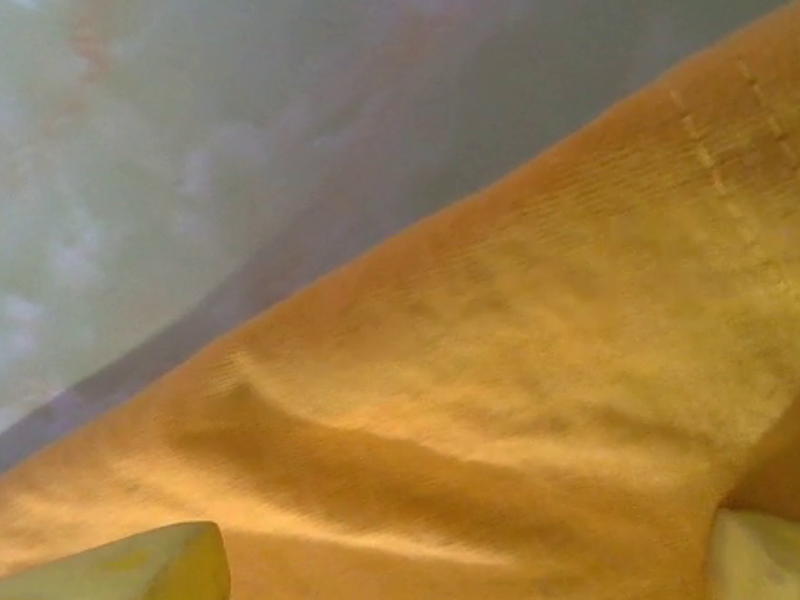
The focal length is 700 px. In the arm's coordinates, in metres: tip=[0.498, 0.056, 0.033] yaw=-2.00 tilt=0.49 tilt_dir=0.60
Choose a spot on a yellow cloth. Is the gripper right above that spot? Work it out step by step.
Yellow cloth: pixel (557, 384)
Spot straight below the gripper: (487, 523)
Offset right in the image ≈ 0.012 m
Offset up in the image ≈ 0.023 m
Image right, in the arm's axes = (cos(yaw), sin(yaw)) = (cos(-2.00), sin(-2.00)) = (-0.416, -0.909)
Image up, in the arm's axes = (-sin(yaw), cos(yaw)) = (0.909, -0.416)
Move = offset right × image right + offset up × image up = 0.012 × (-0.416, -0.909) + 0.023 × (0.909, -0.416) = (0.016, -0.020) m
Goal = tip + move = (0.498, 0.056) + (0.016, -0.020) = (0.514, 0.036) m
Length of the move = √(0.016² + (-0.020)²) = 0.026 m
Lined up (within 0.02 m)? 0.026 ≥ 0.02, so no
